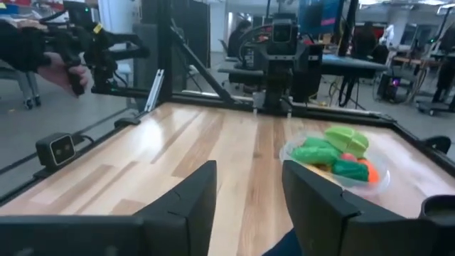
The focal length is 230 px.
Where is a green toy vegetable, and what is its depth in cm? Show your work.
Position in the image: (343, 137)
Opposite edges: (340, 150), (352, 128)
Size in the image = √((352 - 340)² + (150 - 128)²) = 25 px
True size ≈ 4.9 cm
Depth = focal length · true size / size in the image = 230 · 4.9 / 25 = 45.1 cm
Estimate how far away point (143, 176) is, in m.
0.393
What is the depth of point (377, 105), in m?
4.175
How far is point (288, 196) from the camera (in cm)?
9.8
